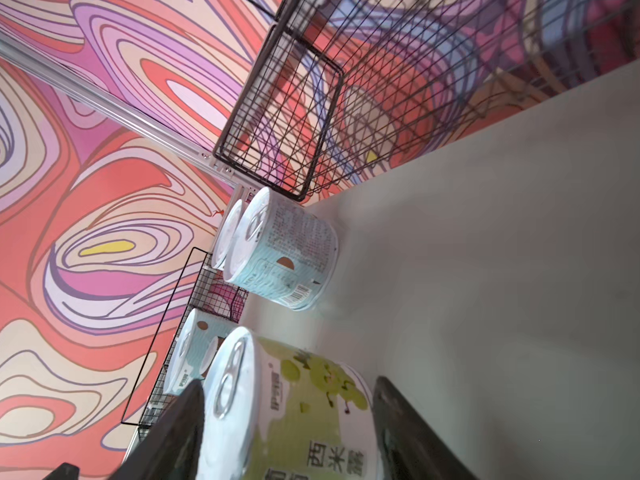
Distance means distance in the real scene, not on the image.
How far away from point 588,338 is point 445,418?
0.159 ft

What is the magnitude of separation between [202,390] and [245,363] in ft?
0.080

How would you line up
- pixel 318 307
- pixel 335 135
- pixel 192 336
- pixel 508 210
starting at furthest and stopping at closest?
pixel 335 135 > pixel 192 336 > pixel 318 307 > pixel 508 210

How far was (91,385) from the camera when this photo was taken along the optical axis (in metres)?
0.482

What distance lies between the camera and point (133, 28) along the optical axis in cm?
37.0

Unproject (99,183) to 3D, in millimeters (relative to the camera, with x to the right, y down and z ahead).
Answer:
(-474, -113, 517)

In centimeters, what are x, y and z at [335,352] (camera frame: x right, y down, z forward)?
(0.8, 6.3, 16.3)

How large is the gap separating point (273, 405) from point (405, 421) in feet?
0.148

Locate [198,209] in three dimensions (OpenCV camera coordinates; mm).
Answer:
(-301, -71, 623)

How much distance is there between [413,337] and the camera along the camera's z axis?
126 mm

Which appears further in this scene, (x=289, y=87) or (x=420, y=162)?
(x=289, y=87)

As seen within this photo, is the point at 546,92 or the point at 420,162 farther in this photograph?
the point at 546,92

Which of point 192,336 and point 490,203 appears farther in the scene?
point 192,336

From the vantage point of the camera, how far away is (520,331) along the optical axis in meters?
0.096

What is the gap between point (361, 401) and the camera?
0.395 feet

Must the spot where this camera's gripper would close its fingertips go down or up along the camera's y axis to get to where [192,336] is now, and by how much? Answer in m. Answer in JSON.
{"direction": "down", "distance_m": 0.031}

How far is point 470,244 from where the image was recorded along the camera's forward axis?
12.2 centimetres

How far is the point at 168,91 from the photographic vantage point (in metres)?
0.472

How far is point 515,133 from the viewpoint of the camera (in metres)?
0.127

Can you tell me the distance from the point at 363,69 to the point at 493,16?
12.7 centimetres

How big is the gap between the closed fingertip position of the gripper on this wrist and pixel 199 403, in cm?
2.7

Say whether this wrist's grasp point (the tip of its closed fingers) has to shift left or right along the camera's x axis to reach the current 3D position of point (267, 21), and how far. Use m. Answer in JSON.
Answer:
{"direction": "left", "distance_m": 0.050}

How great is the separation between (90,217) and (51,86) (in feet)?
0.870

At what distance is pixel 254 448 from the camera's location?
0.086m

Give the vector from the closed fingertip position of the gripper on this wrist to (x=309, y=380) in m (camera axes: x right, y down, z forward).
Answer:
(0.009, 0.004, 0.018)

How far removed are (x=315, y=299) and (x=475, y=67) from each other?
0.284m

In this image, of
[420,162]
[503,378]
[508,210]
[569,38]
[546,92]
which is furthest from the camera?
[546,92]
